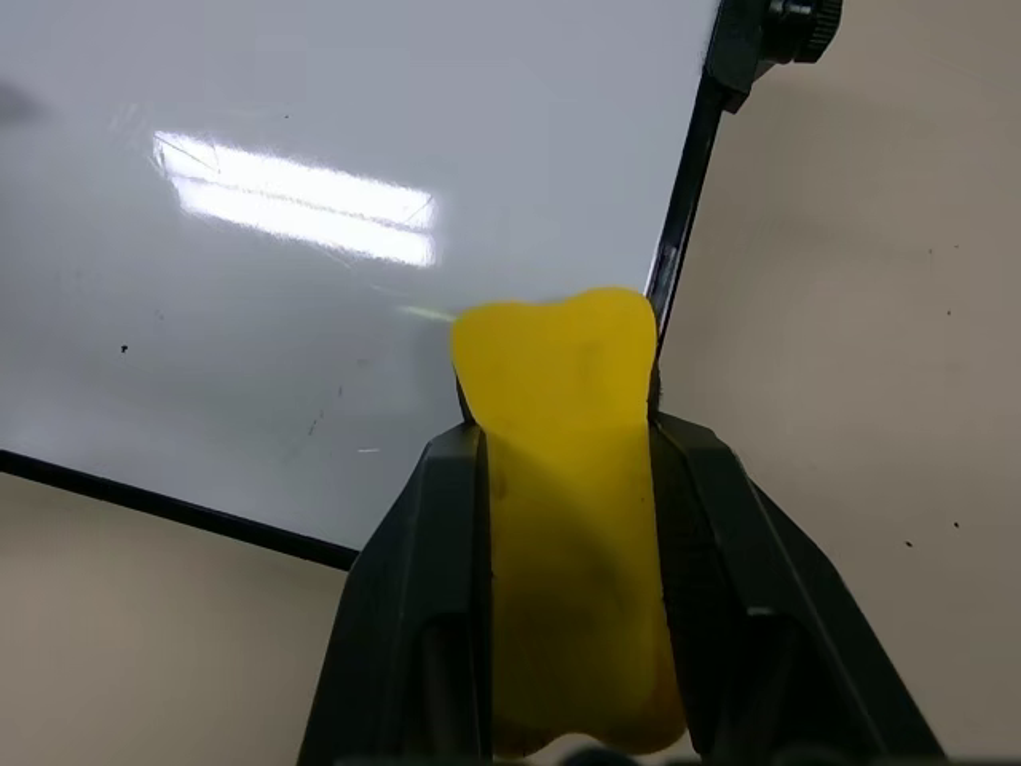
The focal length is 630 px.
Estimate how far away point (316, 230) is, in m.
0.118
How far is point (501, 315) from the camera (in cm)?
10.1
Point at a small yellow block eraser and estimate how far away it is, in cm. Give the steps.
Position in the image: (567, 477)
Opposite edges: (551, 303), (582, 730)
Size in the image = √((582 − 551)² + (730 − 303)²) = 428 px
True size ≈ 6.1 cm
Distance = focal length × true size / size in the image = 630 × 6.1 / 428 = 9.0 cm
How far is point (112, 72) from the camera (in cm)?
11.6
